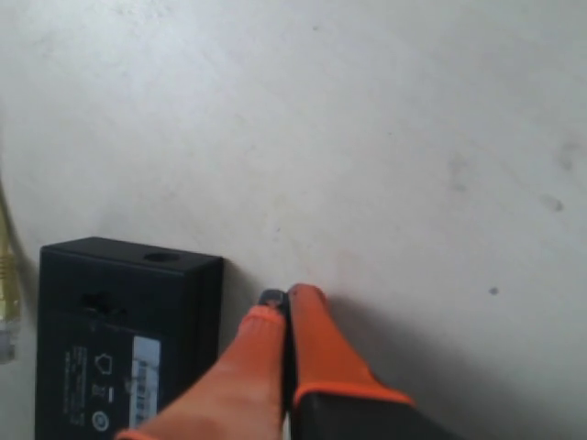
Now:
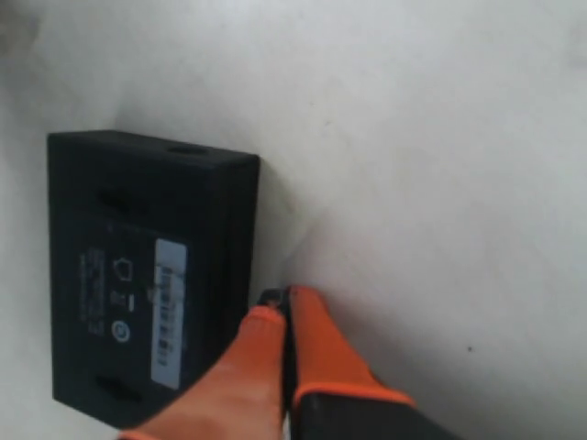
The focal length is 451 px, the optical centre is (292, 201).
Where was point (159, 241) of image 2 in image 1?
[136, 338]
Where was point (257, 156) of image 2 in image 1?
[221, 258]
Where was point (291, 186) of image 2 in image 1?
[250, 281]
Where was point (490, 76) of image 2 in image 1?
[398, 195]
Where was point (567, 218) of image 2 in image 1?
[466, 303]
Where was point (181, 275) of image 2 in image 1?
[155, 367]
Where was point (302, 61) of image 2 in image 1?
[256, 181]
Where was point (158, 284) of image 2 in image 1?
[135, 377]
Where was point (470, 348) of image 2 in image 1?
hidden
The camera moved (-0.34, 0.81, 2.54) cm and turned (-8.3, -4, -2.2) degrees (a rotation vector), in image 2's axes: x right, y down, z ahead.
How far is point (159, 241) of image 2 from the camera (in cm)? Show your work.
Same point in image 1: (136, 338)
Lens distortion: small
With the camera's turn undone = (136, 338) rotated by (8.3, 4, 2.2) degrees = (171, 262)
Disparity in y = 262 - 241 = 21 px
Pixels from centre = 262 - 201 = 61 px
Depth = (focal length * move down - pixels from centre * move ahead) / disparity = (451 * 0.81 - 61 * 2.54) / 21 = (365.31 - 154.94) / 21 = 210.37 / 21 = 10.0 cm
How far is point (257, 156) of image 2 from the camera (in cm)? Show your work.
Same point in image 1: (221, 258)
Lens distortion: small
With the camera's turn undone = (221, 258) rotated by (8.3, 4, 2.2) degrees = (253, 190)
Disparity in y = 190 - 156 = 34 px
Pixels from centre = 190 - 201 = -11 px
Depth = (focal length * move down - pixels from centre * move ahead) / disparity = (451 * 0.81 - (-11) * 2.54) / 34 = (365.31 - (-27.94)) / 34 = 393.25 / 34 = 11.6 cm
